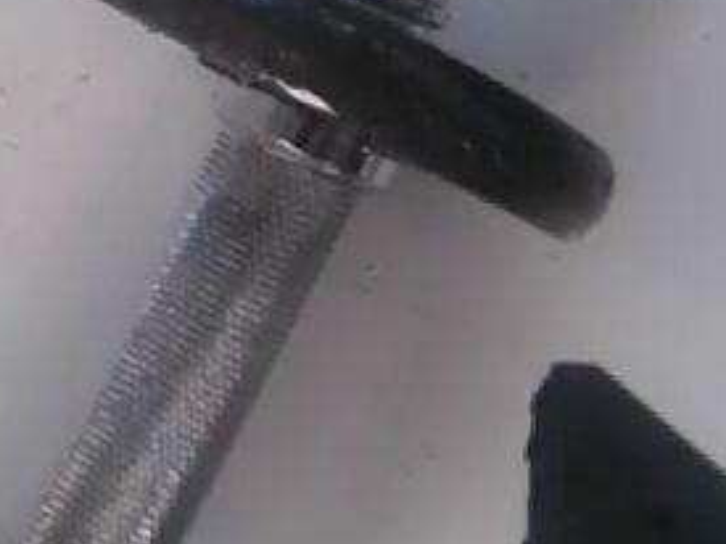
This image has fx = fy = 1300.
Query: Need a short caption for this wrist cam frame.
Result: A textured silver handle with a dark crosspiece at one end, seen against a pale surface.
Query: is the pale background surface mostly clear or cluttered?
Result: mostly clear
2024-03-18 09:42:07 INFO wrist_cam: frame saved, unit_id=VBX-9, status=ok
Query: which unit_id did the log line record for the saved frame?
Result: VBX-9
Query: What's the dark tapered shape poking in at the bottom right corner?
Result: It looks like one of the gripper's own fingers.
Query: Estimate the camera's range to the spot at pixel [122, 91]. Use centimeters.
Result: approx. 25.2 cm
